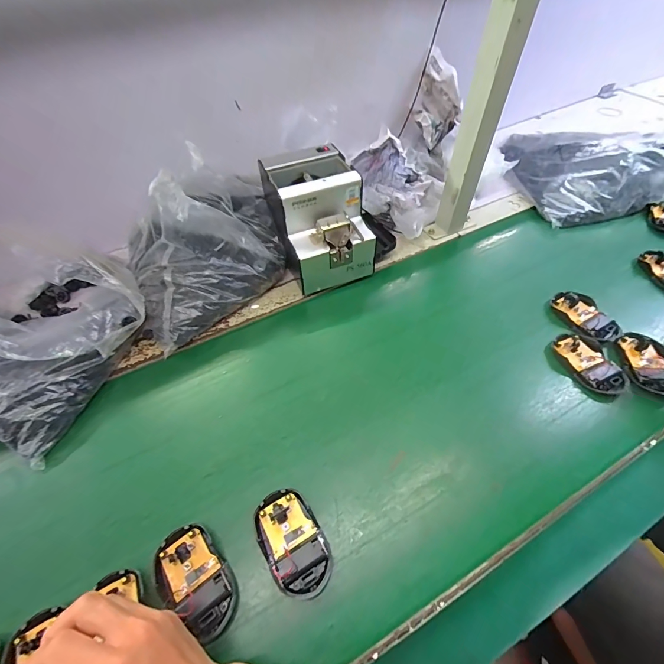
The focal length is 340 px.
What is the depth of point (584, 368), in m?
0.447
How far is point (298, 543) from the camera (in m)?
0.336
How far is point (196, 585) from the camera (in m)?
0.321
